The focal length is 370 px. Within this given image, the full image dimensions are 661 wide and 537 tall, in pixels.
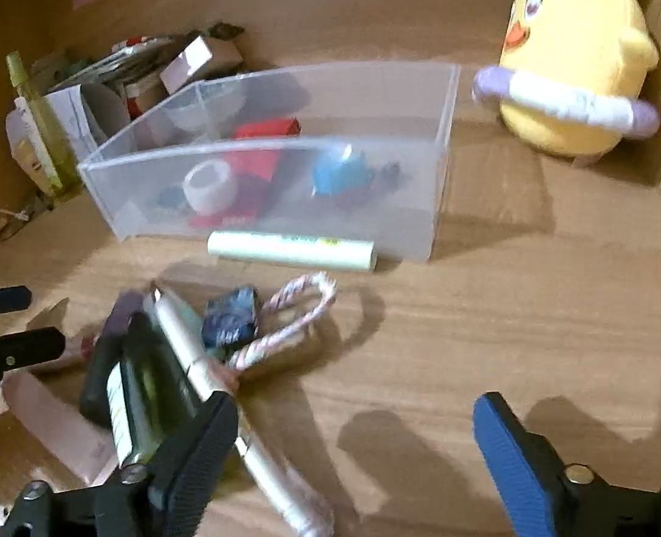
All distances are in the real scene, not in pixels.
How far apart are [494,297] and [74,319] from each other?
0.275 meters

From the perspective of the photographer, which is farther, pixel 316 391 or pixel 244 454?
pixel 316 391

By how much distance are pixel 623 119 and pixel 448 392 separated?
0.208 meters

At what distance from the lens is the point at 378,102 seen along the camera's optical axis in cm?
29.6

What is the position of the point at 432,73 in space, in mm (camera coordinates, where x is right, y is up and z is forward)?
(78, 157, 263)

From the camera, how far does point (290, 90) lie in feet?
1.021

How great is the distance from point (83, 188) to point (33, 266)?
0.145 meters

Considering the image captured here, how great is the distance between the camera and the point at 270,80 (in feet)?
1.011

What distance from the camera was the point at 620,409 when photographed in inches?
4.68

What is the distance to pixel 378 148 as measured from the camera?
0.161m

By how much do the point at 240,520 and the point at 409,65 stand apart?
31.2cm

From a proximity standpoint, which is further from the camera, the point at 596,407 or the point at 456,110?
the point at 456,110

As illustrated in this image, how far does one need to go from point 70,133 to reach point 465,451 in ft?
1.613

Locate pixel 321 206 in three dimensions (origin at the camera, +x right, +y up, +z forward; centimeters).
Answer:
(-0.5, 3.3, 19.9)

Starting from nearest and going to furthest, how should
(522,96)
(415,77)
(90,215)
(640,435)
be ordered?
(640,435), (522,96), (415,77), (90,215)

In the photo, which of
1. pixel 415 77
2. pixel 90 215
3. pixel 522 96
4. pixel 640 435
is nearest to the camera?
pixel 640 435

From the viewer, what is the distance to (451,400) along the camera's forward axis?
0.468ft

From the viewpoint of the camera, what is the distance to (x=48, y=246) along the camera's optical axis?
321 mm

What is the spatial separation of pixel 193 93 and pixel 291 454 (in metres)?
0.339

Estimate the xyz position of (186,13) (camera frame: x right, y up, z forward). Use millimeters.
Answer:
(-188, 330, 373)

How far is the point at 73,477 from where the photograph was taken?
0.137 meters

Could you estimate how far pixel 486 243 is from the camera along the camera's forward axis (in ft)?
0.681
